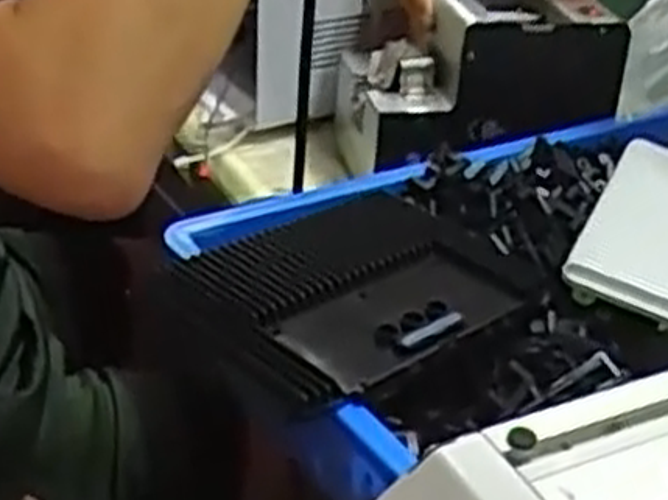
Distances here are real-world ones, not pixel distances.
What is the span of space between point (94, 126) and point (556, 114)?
0.366 m

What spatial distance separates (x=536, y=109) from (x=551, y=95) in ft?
0.048

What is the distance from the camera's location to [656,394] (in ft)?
1.365

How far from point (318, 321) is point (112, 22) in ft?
0.561

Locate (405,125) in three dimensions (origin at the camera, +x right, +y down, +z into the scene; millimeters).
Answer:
(51, -88, 813)

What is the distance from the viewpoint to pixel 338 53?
36.19 inches

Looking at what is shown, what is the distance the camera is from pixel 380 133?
0.818 metres

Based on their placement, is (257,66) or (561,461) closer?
(561,461)

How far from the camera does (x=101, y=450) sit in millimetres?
924

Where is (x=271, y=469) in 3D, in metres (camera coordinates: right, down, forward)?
(-0.047, 0.167, 0.888)

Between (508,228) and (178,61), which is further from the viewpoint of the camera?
(508,228)

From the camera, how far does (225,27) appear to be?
56.4 cm

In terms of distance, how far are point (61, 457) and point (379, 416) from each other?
0.449 meters

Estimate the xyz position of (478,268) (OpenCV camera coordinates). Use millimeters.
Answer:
(78, 10, 617)

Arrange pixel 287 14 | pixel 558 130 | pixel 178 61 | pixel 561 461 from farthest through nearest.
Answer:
1. pixel 287 14
2. pixel 558 130
3. pixel 178 61
4. pixel 561 461

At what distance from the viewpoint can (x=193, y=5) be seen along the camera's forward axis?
53.2 cm

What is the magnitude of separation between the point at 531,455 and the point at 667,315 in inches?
9.17

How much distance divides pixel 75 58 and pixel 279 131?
1.253ft

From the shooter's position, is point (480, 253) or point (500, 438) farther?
point (480, 253)

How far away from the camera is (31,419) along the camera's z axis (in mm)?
900

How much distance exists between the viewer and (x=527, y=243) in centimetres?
64.1

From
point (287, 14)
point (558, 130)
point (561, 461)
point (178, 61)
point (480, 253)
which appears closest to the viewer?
point (561, 461)

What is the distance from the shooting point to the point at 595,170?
72.7 centimetres
